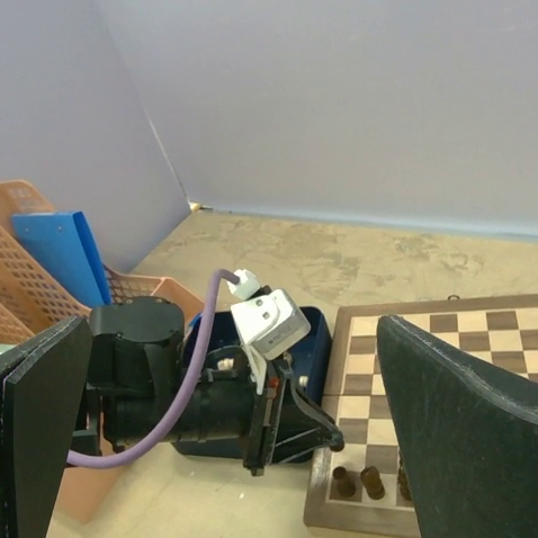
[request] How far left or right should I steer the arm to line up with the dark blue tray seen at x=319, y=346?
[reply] About 98 millimeters to the right.
